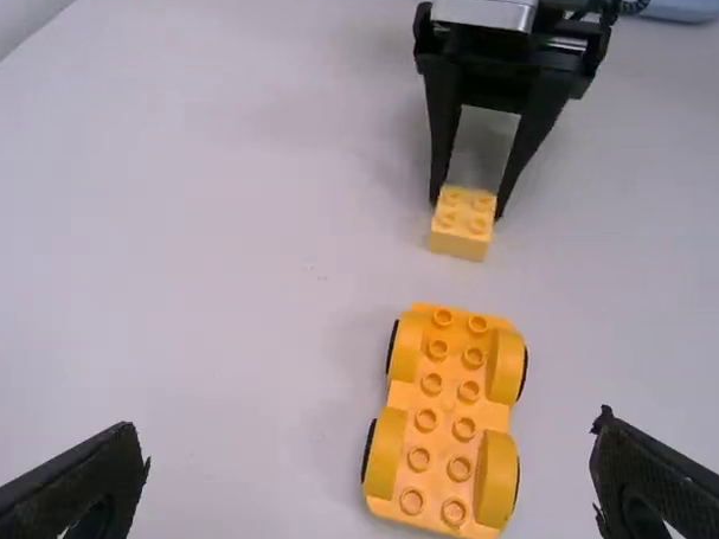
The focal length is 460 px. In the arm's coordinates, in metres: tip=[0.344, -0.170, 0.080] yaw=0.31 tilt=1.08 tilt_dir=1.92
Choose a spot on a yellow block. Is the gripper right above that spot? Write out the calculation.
Yellow block: at (464, 213)
Going straight down, the gripper lands at: (386, 519)
Error right in the image ≈ 0.048 m
Error up in the image ≈ 0.152 m
Image right, in the arm's axes = (cos(yaw), sin(yaw)) = (cos(0.31), sin(0.31)) = (0.952, 0.305)
Image up, in the arm's axes = (-sin(yaw), cos(yaw)) = (-0.305, 0.952)
Move = error right · image right + error up · image up = 0.048 · (0.952, 0.305) + 0.152 · (-0.305, 0.952) = (-0.001, 0.159) m
New position = tip + move = (0.344, -0.170) + (-0.001, 0.159) = (0.343, -0.011) m
Distance to move = √((-0.001)² + 0.159²) = 0.159 m
Lined up (within 0.02 m)? 0.159 ≥ 0.02, so no
